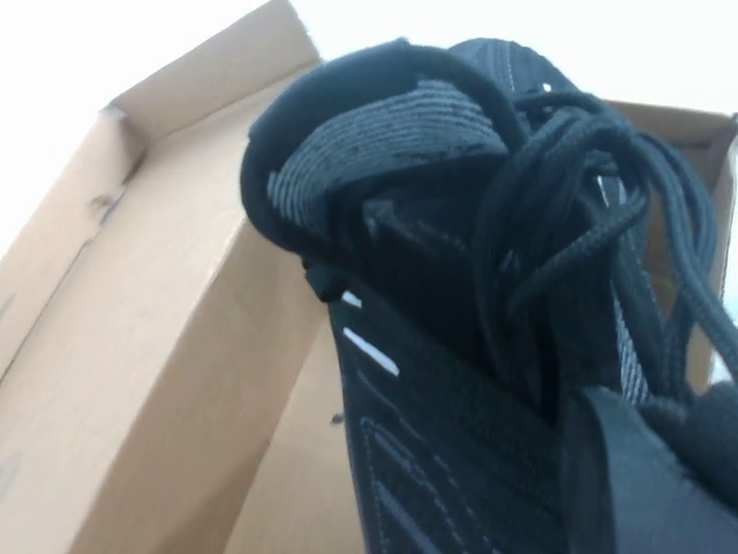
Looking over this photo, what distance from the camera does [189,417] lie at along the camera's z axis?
13.02 inches

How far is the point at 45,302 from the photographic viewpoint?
1.562 ft

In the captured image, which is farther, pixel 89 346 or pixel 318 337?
pixel 318 337

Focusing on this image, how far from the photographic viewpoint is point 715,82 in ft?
1.585

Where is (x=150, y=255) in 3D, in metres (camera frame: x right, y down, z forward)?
(-0.120, -0.021, 0.393)

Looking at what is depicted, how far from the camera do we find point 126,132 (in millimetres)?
517

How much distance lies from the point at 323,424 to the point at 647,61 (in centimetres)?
34.6

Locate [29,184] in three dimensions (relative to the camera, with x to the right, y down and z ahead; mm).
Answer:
(-223, -73, 470)

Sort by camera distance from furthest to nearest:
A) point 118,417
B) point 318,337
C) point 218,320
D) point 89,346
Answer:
point 318,337 > point 89,346 > point 218,320 > point 118,417

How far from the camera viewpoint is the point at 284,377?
1.355ft

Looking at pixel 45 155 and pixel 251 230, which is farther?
pixel 45 155

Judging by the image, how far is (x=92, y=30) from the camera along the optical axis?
497 millimetres

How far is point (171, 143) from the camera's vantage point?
49.5 centimetres

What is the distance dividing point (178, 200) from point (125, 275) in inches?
2.12

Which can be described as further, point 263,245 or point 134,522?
point 263,245

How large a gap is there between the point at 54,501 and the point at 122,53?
13.80 inches

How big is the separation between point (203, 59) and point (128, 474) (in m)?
0.258

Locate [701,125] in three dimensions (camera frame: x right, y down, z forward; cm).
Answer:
(15.2, -7.6, 31.9)

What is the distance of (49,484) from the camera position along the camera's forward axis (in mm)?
314

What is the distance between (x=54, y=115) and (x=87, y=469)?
280 mm

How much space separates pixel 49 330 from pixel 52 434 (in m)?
0.122

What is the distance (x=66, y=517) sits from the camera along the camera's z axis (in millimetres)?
286

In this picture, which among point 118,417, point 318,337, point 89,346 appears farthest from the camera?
point 318,337
